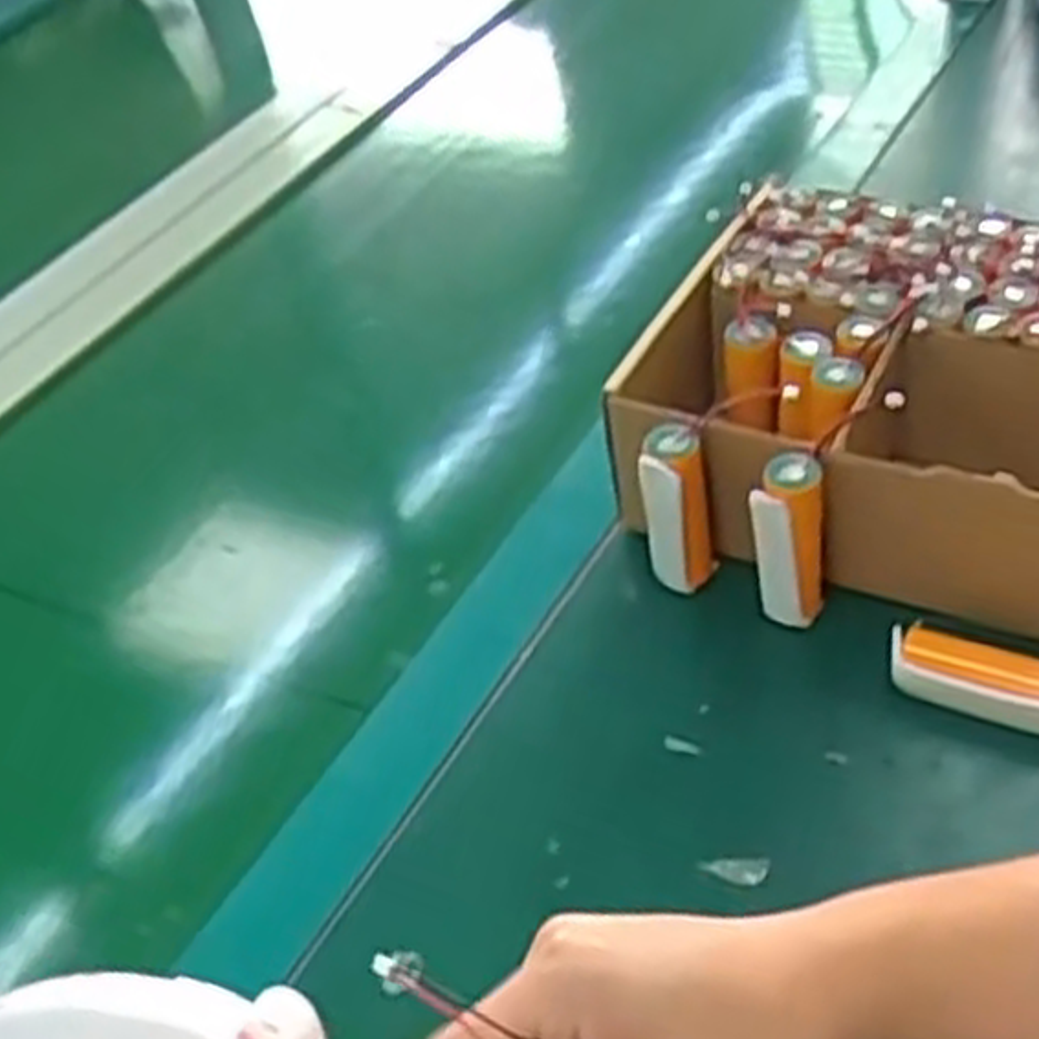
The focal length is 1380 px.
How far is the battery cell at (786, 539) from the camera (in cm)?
52.8
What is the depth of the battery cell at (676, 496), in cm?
54.2
